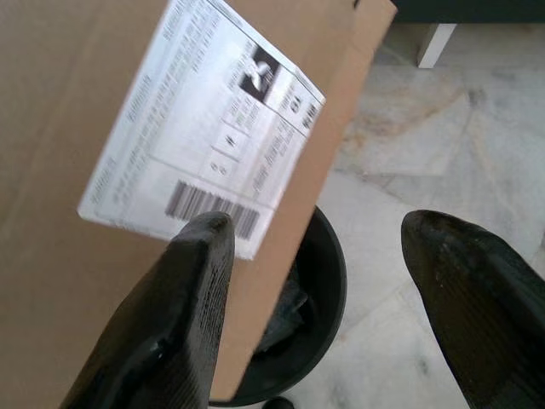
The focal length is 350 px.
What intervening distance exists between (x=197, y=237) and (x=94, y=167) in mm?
67

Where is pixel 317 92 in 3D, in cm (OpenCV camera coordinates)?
(2.5, -5.8, 18.6)

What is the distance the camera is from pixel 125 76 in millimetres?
120

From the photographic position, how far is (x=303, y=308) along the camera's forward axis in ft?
1.595

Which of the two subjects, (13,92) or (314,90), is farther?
(314,90)

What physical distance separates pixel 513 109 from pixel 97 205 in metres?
0.970

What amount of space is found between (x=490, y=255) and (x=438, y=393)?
72.7 centimetres

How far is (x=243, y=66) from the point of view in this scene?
148 millimetres

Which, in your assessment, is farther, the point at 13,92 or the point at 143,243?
the point at 143,243

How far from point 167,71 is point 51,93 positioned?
39mm

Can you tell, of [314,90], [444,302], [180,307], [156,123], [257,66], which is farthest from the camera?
[314,90]

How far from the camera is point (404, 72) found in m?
0.843

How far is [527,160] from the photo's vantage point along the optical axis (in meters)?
0.780

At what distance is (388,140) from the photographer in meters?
0.792

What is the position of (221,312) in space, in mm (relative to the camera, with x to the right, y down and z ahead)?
(-11, 26, 82)

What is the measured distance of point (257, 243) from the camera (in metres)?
0.185

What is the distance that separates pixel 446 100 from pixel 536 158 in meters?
0.237

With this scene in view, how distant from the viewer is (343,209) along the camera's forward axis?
2.431 feet

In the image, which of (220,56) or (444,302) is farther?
(220,56)

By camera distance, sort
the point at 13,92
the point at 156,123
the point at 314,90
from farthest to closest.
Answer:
the point at 314,90 → the point at 156,123 → the point at 13,92

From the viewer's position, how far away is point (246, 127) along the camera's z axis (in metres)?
0.158

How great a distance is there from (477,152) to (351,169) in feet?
0.972

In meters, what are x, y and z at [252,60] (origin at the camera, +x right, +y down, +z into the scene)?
(-0.008, -0.061, 0.150)
